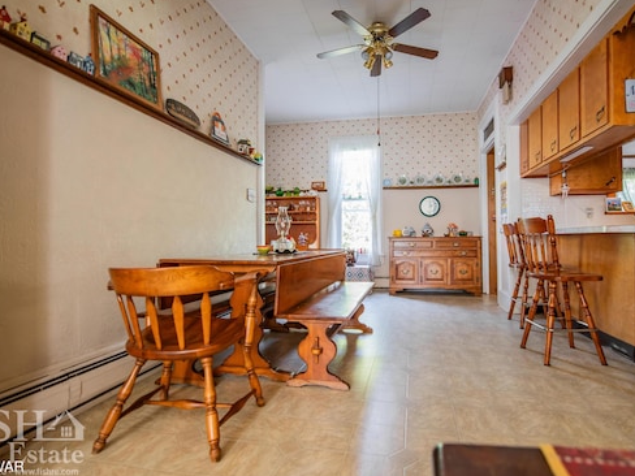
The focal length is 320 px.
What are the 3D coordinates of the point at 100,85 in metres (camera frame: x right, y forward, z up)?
(-1.21, 1.87, 0.87)

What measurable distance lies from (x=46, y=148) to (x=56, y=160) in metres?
0.06

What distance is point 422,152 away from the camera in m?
5.56

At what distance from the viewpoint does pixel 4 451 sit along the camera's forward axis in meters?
1.43

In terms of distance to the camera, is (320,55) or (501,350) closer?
(501,350)

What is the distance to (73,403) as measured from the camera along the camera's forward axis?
1.72 meters

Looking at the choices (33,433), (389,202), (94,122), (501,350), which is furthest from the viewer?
(389,202)

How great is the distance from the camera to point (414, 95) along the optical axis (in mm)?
4812

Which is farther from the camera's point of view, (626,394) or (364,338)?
(364,338)

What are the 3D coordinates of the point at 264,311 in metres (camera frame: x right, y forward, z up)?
(-0.39, 2.48, -0.56)

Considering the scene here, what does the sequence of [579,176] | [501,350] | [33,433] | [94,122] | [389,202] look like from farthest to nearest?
1. [389,202]
2. [579,176]
3. [501,350]
4. [94,122]
5. [33,433]

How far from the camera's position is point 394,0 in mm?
2811

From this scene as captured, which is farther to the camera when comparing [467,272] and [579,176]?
[467,272]

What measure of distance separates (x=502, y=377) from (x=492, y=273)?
3329 millimetres

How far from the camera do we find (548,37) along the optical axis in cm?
260

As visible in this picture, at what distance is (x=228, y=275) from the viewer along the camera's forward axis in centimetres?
137

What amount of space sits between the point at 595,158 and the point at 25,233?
4.54 m

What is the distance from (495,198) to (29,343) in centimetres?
512

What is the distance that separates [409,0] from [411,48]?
0.40 metres

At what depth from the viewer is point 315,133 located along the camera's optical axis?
6091mm

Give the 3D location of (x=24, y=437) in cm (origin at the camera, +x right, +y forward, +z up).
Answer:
(-126, 151, -86)

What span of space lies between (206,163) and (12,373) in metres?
1.90

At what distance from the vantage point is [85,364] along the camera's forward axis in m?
1.79
